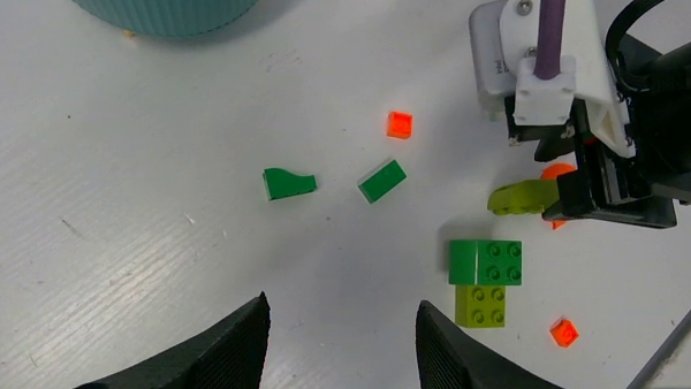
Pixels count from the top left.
The lime block located at x=480, y=304, compared to the wedge, appears on the right side in the image.
Horizontally, the gripper falls on this side of the plate located at x=382, y=181 in the photo: left
the on-screen vertical direction for getting the lime block located at x=480, y=304 to the wedge is up
the on-screen vertical direction for getting the lime block located at x=480, y=304 to the plate located at x=382, y=181 is up
